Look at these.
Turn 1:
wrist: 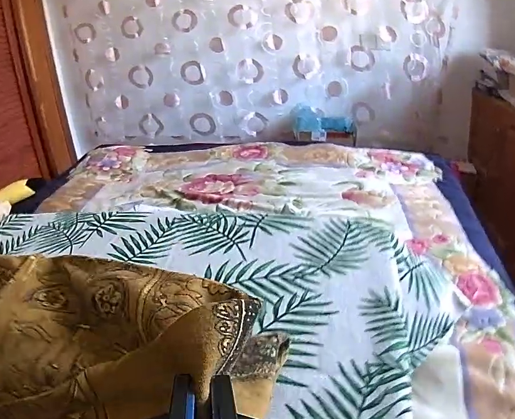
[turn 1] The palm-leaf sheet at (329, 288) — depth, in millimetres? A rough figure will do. Around 319 millimeters.
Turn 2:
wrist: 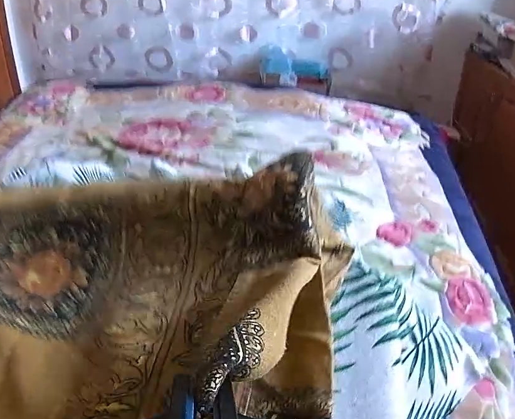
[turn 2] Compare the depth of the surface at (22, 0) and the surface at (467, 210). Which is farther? The surface at (22, 0).
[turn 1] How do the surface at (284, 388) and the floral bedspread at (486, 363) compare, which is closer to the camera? The surface at (284, 388).
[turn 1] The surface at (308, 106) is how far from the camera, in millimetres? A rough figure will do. Around 2054 millimeters.
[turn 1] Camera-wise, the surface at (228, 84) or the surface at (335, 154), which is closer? The surface at (335, 154).
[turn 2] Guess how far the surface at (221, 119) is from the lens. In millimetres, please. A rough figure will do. Around 1142 millimeters.
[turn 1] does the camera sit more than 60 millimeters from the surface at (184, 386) Yes.
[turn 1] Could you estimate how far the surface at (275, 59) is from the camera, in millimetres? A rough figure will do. Around 1971 millimeters.
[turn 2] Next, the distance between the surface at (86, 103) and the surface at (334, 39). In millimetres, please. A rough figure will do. Around 1177 millimeters.
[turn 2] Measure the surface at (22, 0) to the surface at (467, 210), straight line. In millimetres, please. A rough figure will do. Around 2225 millimeters.
